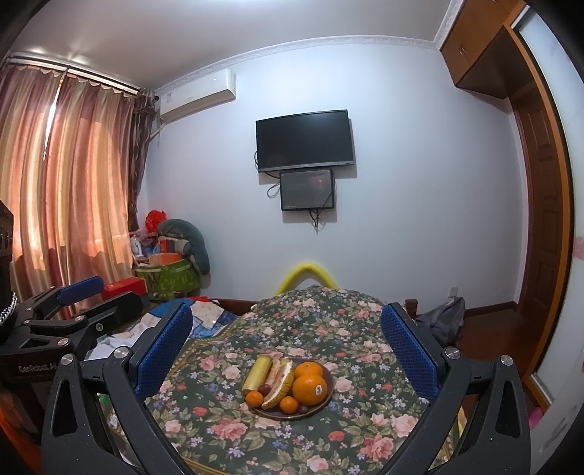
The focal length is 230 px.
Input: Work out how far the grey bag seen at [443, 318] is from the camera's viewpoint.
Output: 1214mm
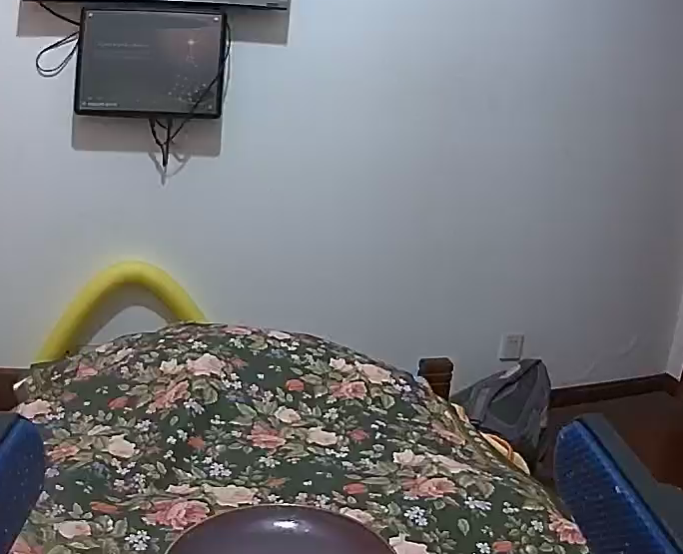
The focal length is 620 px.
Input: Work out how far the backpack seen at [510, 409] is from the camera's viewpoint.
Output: 1718mm
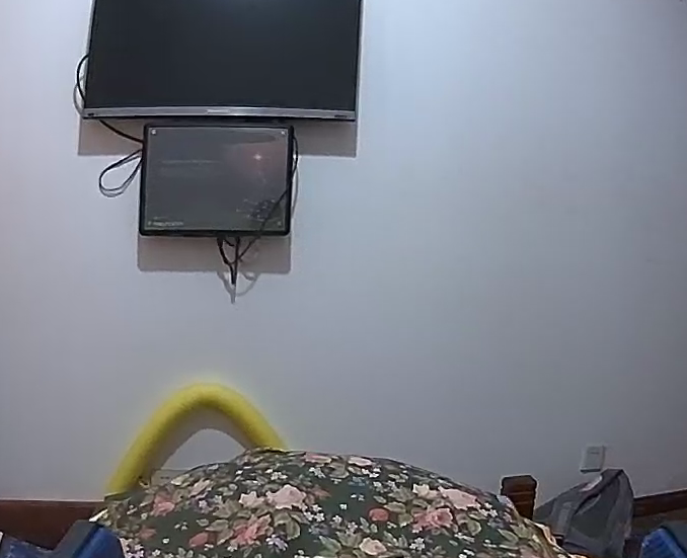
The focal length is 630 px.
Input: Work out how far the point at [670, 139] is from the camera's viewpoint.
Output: 1891mm
